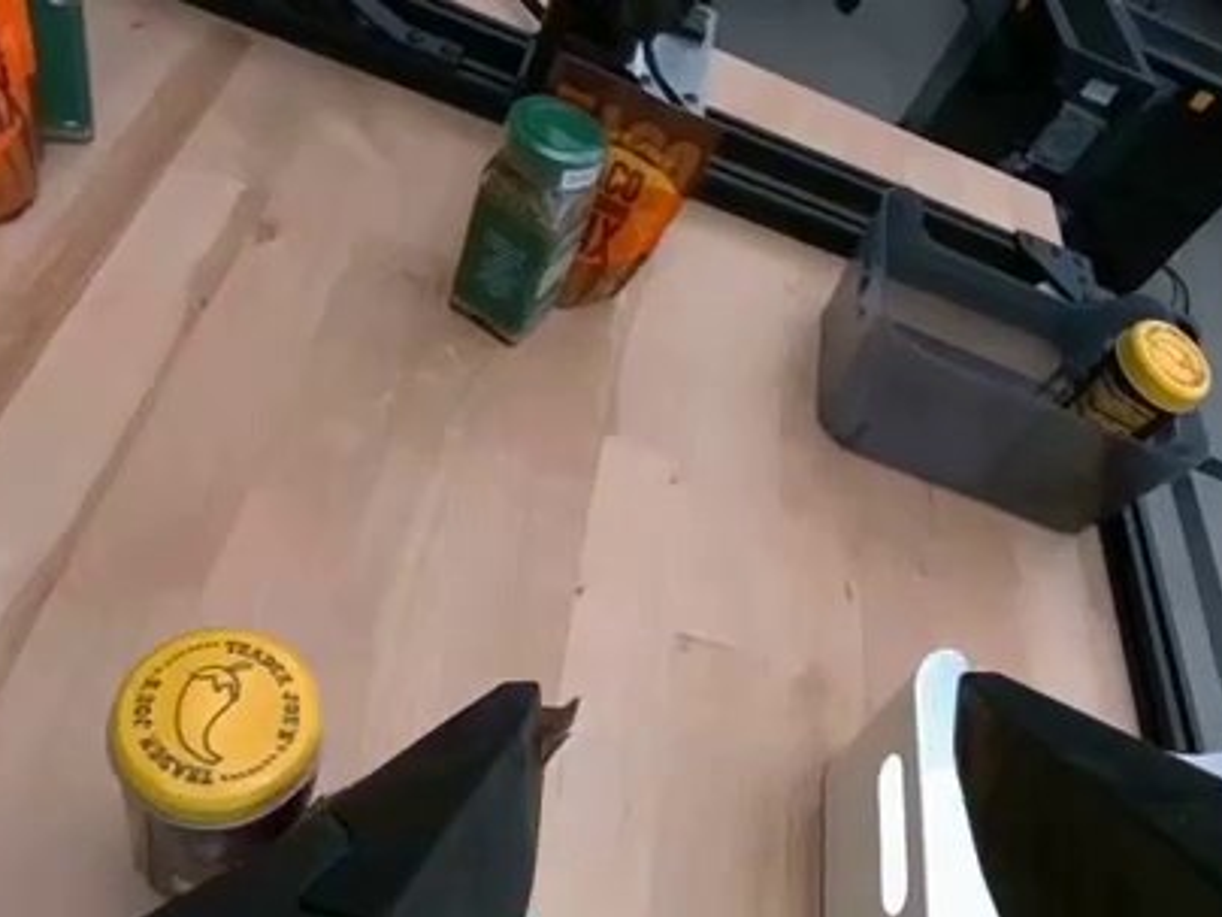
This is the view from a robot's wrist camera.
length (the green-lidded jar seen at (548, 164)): 10.9 cm
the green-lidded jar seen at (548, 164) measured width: 4.6 cm
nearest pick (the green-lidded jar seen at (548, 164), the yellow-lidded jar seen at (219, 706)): the yellow-lidded jar
